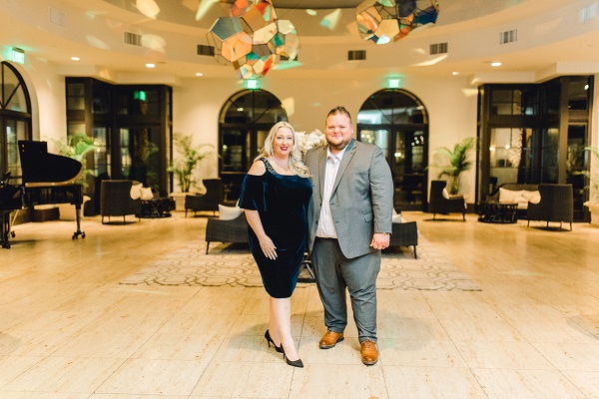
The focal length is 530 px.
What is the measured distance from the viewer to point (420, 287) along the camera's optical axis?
18.5ft

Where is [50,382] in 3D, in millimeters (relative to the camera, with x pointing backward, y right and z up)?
(-3094, -1450, -1067)

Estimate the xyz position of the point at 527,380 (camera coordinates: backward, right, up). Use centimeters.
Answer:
(-315, 135, -107)

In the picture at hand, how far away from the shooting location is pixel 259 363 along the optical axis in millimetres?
3408

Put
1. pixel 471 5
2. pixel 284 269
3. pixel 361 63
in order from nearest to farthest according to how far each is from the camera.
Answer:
pixel 284 269
pixel 471 5
pixel 361 63

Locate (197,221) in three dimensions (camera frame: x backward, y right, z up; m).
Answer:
(-11.74, -2.26, -0.50)

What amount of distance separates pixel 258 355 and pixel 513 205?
9.60 metres

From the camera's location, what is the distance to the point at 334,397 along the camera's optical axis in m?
2.92

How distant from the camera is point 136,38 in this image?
11461mm

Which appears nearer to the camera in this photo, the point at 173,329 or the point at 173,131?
the point at 173,329

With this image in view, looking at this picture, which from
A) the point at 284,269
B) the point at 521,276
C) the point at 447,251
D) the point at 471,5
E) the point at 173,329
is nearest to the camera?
the point at 284,269

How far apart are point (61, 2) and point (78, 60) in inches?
94.3

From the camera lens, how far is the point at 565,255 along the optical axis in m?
7.66

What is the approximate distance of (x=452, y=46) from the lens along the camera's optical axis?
39.3 ft

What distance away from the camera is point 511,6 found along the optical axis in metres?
9.95

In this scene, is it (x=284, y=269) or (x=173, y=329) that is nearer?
(x=284, y=269)

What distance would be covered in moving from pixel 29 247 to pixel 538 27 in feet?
32.4

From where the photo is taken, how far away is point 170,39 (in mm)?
12125

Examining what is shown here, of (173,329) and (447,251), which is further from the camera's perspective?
(447,251)

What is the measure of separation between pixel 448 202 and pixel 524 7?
439 centimetres

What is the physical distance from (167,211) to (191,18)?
4.50 meters

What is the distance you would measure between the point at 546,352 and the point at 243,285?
10.0 feet

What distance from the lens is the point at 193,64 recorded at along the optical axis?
1260 cm
